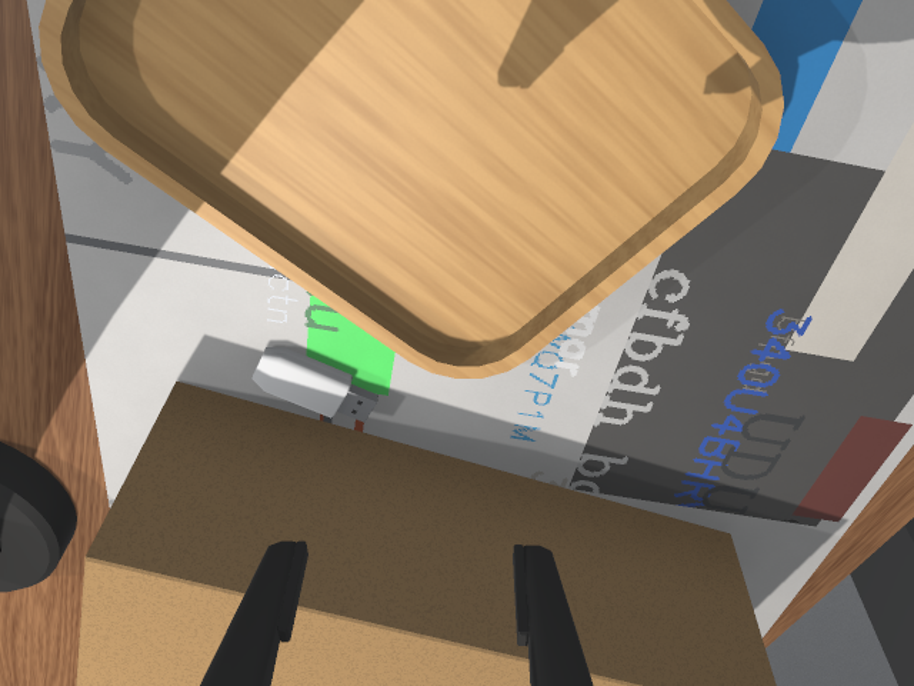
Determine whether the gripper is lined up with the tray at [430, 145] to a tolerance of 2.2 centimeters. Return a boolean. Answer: false
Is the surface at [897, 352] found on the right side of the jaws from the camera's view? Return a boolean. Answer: true
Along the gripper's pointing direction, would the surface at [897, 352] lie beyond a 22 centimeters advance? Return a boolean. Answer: false
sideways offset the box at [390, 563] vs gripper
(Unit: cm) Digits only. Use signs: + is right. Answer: -1.5
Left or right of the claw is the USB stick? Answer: left
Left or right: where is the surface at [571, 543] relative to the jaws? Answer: right
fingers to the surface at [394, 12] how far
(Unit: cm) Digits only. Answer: 13.9
